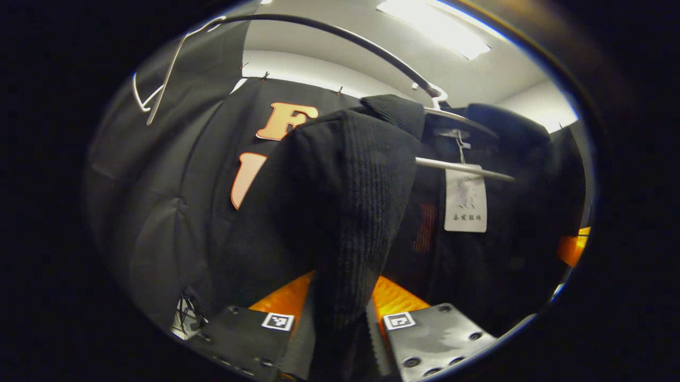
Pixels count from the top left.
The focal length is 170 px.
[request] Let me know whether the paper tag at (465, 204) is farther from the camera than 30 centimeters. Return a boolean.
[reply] false
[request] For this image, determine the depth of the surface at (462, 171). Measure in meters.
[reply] 0.142 meters
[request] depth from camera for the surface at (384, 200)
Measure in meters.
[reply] 0.091 meters
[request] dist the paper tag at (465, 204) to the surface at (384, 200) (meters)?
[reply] 0.115 meters
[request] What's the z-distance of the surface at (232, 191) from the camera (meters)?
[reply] 0.619 meters
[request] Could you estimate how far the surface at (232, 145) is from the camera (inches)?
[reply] 26.9 inches
